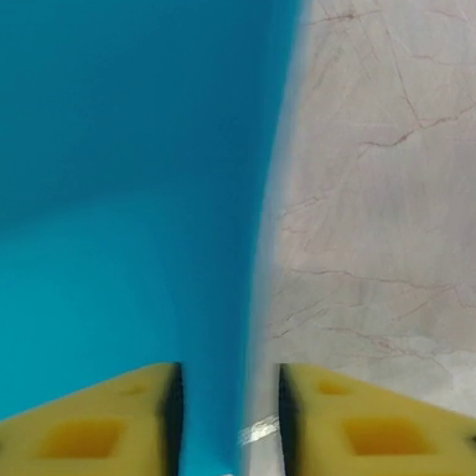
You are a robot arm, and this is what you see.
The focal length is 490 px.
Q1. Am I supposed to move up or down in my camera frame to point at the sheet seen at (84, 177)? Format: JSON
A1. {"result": "up"}

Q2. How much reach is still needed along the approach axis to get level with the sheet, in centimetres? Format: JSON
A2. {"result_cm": 5.2}

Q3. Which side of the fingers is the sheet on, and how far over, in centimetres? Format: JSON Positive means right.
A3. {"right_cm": -3.8}

